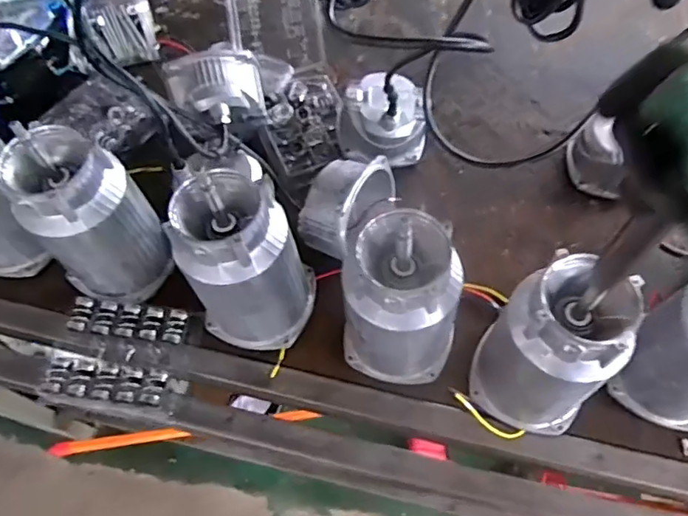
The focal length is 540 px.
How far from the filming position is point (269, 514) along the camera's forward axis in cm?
133.6

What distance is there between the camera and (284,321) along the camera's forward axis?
65.3 cm

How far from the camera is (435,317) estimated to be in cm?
51.2

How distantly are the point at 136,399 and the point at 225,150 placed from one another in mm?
339

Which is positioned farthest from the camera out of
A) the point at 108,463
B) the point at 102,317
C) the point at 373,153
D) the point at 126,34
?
the point at 108,463

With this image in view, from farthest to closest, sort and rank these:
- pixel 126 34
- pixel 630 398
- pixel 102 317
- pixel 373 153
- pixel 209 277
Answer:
1. pixel 126 34
2. pixel 373 153
3. pixel 102 317
4. pixel 630 398
5. pixel 209 277

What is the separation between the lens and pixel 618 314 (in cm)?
47.0

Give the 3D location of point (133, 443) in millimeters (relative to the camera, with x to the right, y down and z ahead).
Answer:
(-547, 486, 1419)

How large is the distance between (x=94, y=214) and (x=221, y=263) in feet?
0.530

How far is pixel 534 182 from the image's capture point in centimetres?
76.8

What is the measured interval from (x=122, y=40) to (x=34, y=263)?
446 millimetres

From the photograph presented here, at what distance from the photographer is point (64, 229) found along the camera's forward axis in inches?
23.02

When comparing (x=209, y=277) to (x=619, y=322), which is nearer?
(x=619, y=322)

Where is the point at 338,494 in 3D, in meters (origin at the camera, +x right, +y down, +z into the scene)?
(-0.013, 0.605, 1.349)

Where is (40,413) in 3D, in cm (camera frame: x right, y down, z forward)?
(-69.1, 36.0, 126.4)

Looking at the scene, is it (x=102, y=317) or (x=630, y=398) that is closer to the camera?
(x=630, y=398)

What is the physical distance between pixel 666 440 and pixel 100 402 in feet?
2.229

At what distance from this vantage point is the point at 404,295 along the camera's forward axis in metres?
0.483

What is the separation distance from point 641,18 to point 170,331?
936 mm

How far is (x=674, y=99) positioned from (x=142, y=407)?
2.016 feet

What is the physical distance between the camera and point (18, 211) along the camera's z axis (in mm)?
586

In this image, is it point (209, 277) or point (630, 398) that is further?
point (630, 398)

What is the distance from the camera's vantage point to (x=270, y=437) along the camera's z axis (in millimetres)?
640
